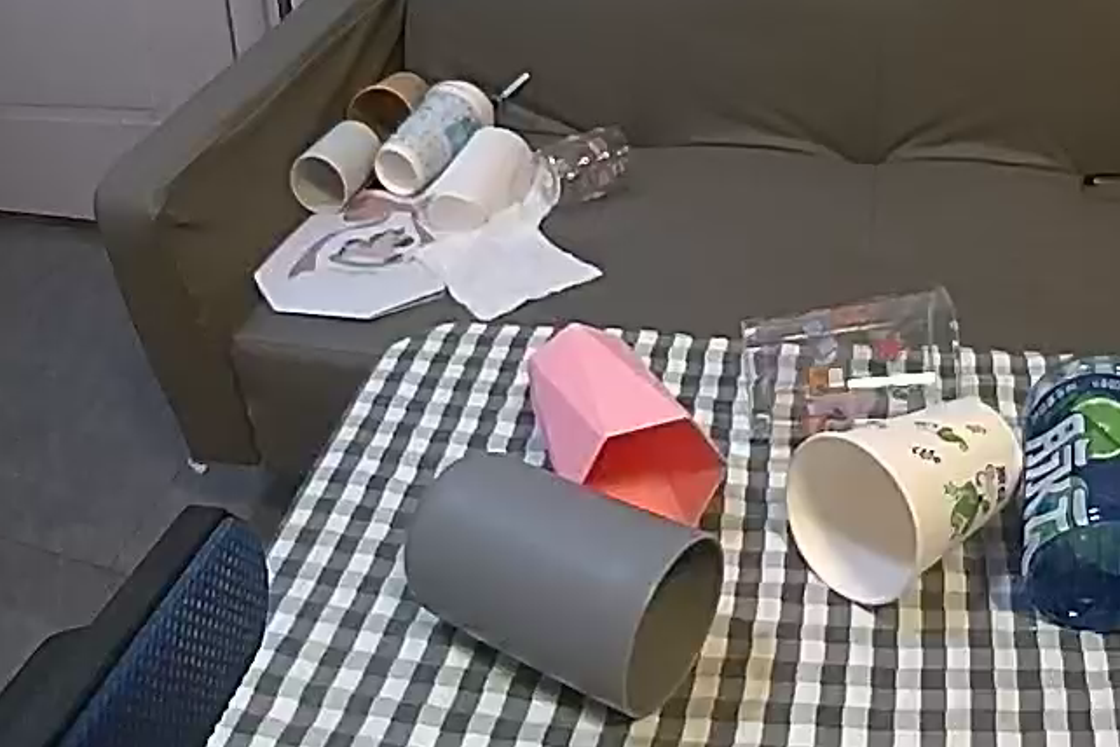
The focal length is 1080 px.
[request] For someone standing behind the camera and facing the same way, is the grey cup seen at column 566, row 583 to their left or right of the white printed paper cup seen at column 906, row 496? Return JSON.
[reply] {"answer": "left"}
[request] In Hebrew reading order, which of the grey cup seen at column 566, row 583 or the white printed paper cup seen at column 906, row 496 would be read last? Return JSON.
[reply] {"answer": "the grey cup"}
